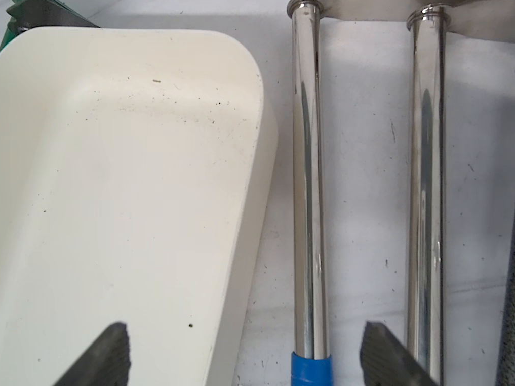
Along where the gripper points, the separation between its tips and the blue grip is 6.2 centimeters.
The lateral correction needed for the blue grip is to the right.
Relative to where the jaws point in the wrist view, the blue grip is 12.1 centimeters down.
